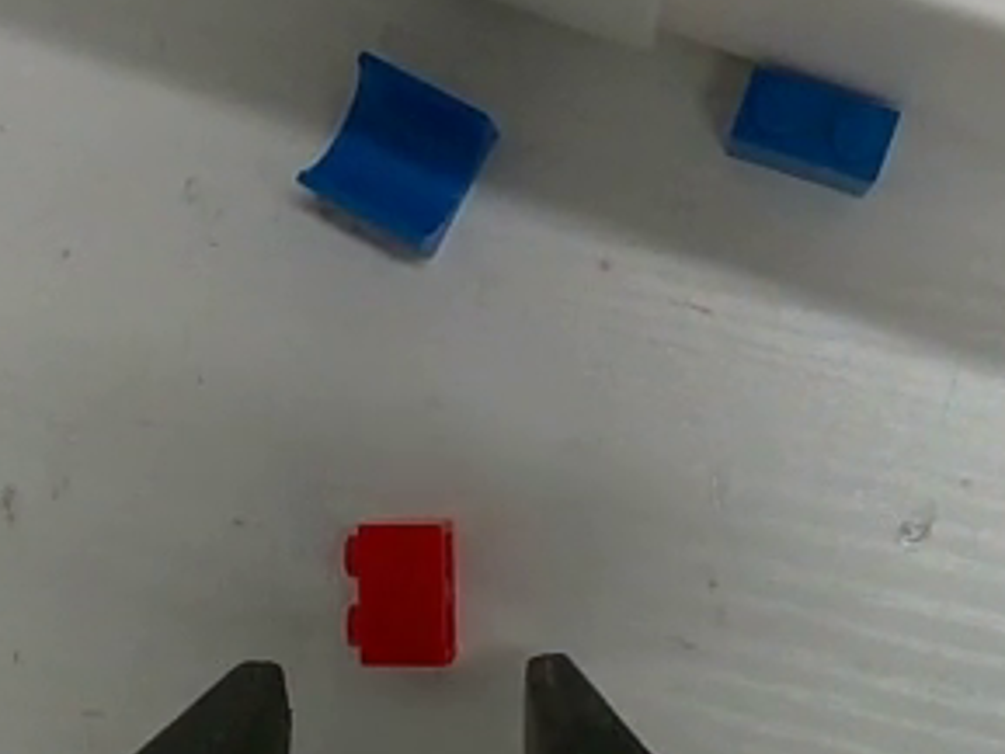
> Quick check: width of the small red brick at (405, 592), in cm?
I'd say 1.2 cm.
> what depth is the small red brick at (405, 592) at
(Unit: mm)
That's 155 mm.
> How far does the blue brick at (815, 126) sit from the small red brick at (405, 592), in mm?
Roughly 66 mm.
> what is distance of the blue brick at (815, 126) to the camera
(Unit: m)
About 0.141 m.
